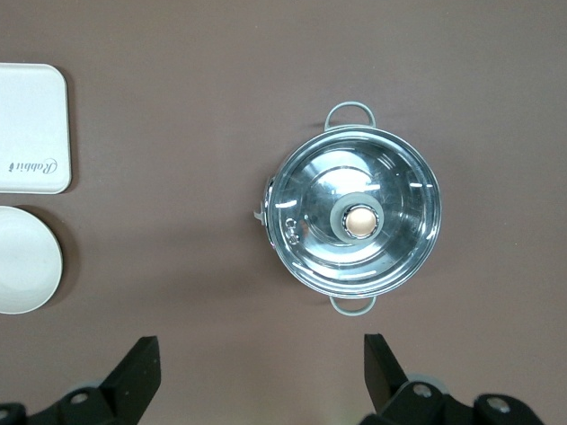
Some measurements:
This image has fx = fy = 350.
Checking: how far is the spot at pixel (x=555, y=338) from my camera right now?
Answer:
24.6 inches from the camera.
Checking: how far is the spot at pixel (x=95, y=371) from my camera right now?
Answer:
26.3 inches from the camera.
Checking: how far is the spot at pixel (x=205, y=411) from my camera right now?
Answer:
26.4 inches from the camera.
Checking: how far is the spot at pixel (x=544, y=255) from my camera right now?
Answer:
23.9 inches from the camera.
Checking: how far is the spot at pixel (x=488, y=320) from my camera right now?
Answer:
24.6 inches from the camera.
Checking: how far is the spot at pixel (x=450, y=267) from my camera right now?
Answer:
24.2 inches from the camera.
